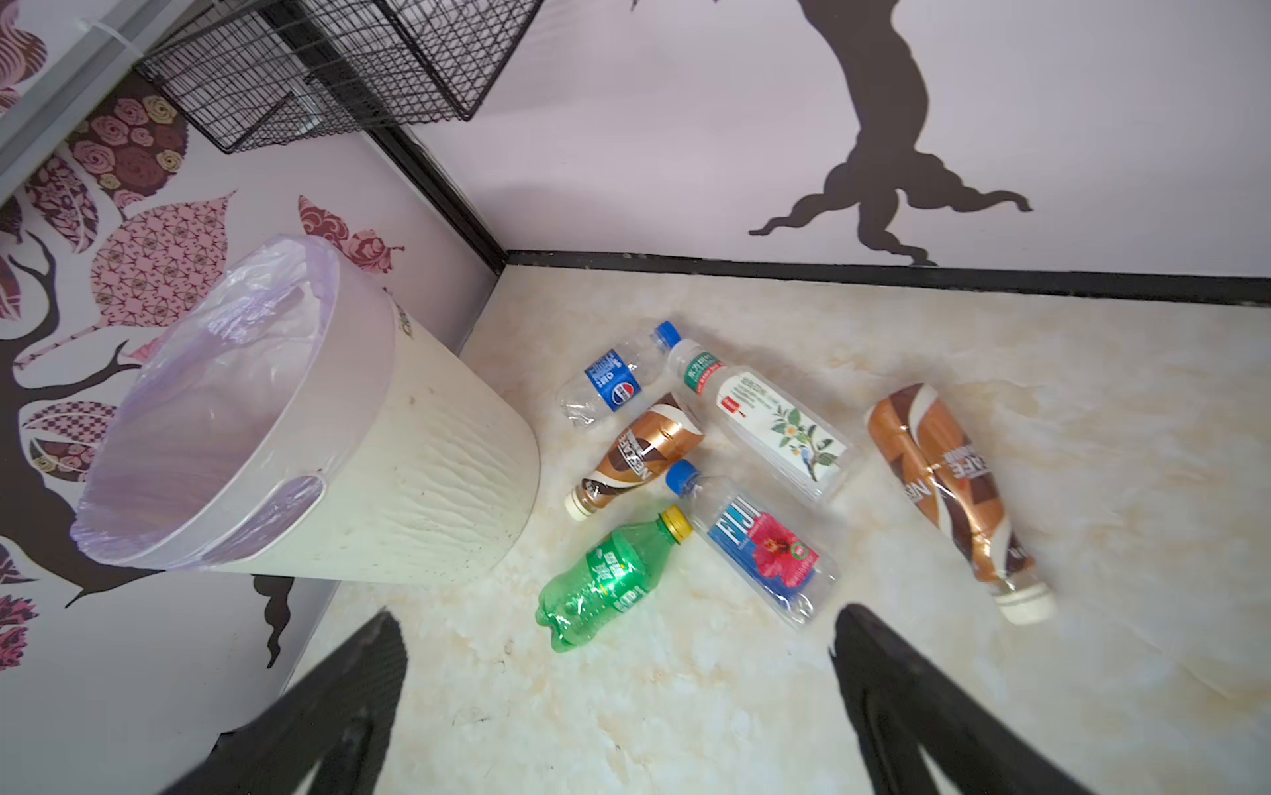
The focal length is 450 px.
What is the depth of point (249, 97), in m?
0.473
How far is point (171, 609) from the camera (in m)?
0.510
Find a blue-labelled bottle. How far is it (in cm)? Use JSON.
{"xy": [624, 371], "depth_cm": 49.7}
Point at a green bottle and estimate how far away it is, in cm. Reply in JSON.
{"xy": [615, 575], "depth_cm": 39.2}
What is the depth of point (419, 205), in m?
0.690
